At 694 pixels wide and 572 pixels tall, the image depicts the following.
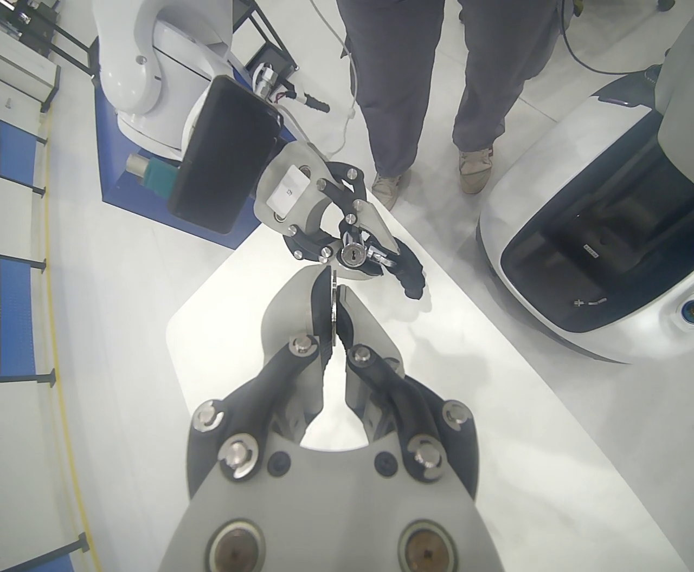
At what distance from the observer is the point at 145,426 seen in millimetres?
1605

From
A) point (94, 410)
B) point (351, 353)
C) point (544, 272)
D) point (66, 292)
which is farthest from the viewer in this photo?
point (66, 292)

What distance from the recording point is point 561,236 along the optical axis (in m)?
0.667

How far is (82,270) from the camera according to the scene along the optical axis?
2364mm

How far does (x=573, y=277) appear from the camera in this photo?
2.114 ft

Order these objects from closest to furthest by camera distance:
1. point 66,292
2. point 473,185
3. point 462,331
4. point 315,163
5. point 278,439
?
point 278,439, point 315,163, point 462,331, point 473,185, point 66,292

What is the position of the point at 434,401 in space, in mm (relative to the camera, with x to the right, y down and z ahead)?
(29, 35, 77)

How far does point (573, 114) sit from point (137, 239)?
2.552 metres

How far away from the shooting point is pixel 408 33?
0.470m

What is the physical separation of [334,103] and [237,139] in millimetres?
1571

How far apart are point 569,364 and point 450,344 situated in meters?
0.732

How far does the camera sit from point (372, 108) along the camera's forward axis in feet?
2.200

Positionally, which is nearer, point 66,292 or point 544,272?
point 544,272

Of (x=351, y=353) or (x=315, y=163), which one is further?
(x=315, y=163)

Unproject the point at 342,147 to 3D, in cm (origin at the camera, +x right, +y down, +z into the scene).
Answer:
(2.7, -70.5, 130.6)

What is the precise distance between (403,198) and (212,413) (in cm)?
117.8

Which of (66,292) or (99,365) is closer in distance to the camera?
(99,365)

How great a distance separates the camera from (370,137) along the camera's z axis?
83.1cm

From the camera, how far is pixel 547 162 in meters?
0.608

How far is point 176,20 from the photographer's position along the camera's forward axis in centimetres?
19.3

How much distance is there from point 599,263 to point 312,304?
0.847 m

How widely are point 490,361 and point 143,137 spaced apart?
0.458 m

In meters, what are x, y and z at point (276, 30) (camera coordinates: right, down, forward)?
(-0.425, -1.799, 1.708)
